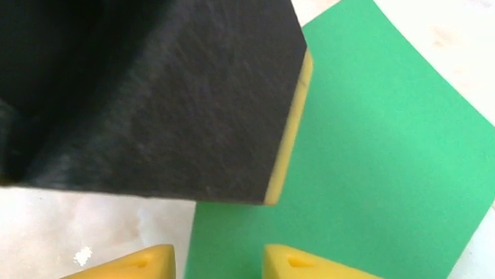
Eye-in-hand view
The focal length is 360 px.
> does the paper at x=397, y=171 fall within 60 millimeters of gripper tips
No
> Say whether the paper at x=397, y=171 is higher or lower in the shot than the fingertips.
Higher
